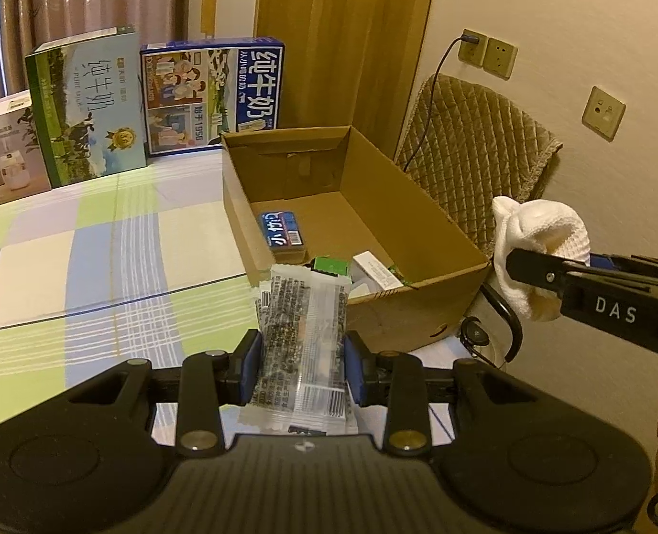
The spot at pixel (x=292, y=319) has a depth from the camera of 15 cm.
Of the spot at pixel (x=431, y=155) and the spot at pixel (x=371, y=6), the more remote from the camera is the spot at pixel (x=431, y=155).
The distance from the camera to the spot at pixel (x=118, y=54) is 44 cm.
Seen from the camera, the spot at pixel (x=53, y=82) lies at a depth of 40 cm.
Looking at the spot at pixel (x=528, y=407) and the spot at pixel (x=182, y=169), what sits nearer the lens is the spot at pixel (x=528, y=407).
Straight-line distance, the spot at pixel (x=528, y=407) to the spot at pixel (x=431, y=155): 93 cm.
